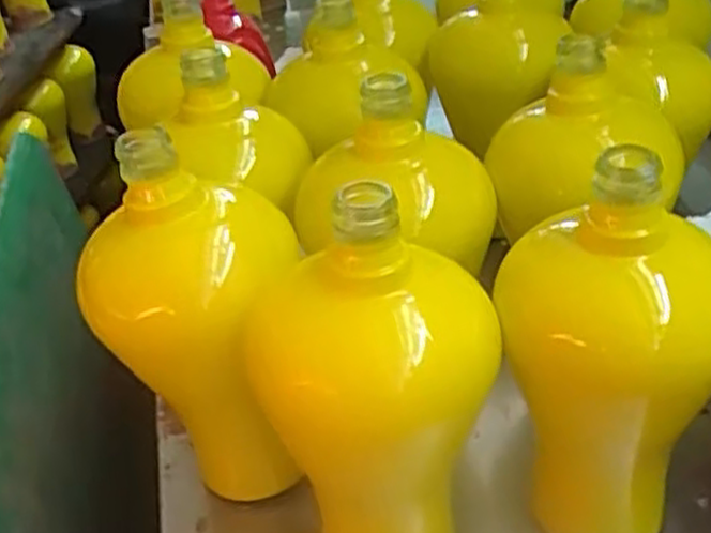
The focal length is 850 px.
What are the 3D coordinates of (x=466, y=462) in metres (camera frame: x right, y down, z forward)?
(0.068, 0.121, 0.519)

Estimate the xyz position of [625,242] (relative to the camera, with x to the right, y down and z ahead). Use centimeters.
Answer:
(11.1, -1.0, 34.3)

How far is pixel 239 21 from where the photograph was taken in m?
0.772

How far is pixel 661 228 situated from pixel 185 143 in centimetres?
27.5

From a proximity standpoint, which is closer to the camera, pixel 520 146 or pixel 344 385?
pixel 344 385

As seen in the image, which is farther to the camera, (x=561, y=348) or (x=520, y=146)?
(x=520, y=146)

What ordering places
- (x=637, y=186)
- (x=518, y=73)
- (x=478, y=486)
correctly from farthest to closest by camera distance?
(x=518, y=73), (x=478, y=486), (x=637, y=186)

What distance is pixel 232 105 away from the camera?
1.589 feet

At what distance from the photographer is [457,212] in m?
0.443

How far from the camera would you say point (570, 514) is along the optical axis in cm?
41.8

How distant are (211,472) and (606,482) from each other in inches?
8.20

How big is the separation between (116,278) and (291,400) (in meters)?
0.112

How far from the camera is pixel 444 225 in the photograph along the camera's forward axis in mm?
442

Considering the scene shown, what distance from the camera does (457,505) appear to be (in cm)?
53.1

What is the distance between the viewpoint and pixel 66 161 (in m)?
1.377

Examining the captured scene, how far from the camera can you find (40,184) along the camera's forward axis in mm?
860

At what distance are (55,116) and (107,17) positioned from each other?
0.262 meters

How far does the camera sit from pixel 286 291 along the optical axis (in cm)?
36.0

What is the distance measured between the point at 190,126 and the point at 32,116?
2.781 feet

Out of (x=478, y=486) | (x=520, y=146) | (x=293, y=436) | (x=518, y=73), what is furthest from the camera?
(x=518, y=73)

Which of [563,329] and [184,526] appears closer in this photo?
[563,329]

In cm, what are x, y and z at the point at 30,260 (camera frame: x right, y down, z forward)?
(-28.9, -0.5, 76.2)

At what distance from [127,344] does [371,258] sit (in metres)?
0.139
